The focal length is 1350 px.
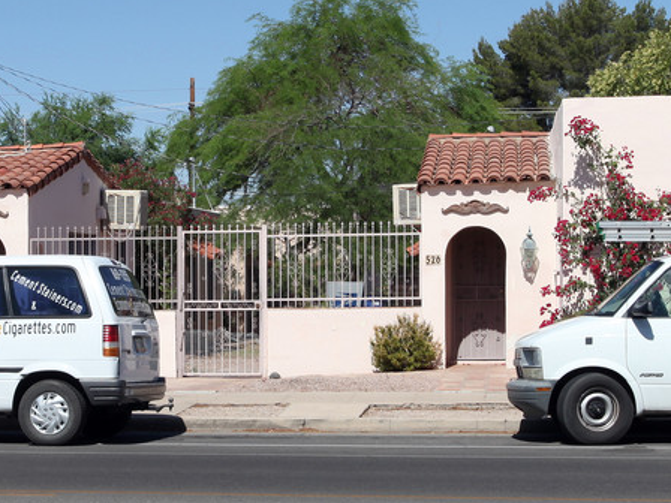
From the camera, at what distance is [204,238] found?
20.5m

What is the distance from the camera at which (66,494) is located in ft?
33.4

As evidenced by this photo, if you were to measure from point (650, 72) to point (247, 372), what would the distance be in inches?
637

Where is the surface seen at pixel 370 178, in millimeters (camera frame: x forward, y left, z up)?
(32325, -828, 1731)

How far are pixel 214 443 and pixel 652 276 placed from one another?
4.70m

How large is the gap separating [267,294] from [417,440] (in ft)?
19.8

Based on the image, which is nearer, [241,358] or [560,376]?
[560,376]

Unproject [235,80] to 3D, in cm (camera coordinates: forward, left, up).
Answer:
(3696, 273, 470)

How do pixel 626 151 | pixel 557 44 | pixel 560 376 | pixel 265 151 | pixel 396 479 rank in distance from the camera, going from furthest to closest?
pixel 557 44 > pixel 265 151 > pixel 626 151 > pixel 560 376 > pixel 396 479

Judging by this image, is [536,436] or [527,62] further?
[527,62]

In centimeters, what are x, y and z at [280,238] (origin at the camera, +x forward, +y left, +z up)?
(1998, 81, 19)

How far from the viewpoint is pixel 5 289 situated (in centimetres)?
1344

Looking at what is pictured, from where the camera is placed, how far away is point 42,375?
13.4 metres

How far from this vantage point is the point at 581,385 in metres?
13.4

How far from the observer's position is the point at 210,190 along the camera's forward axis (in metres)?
37.1

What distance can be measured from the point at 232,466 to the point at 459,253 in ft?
36.2

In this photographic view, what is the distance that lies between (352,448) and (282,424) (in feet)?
6.19

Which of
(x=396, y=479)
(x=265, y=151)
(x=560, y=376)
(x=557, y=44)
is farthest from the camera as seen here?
(x=557, y=44)

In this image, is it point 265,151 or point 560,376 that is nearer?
point 560,376

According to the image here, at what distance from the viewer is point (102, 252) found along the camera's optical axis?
67.8 ft

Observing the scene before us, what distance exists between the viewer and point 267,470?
11657 mm

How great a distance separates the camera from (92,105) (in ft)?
172

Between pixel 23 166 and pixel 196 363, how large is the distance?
171 inches
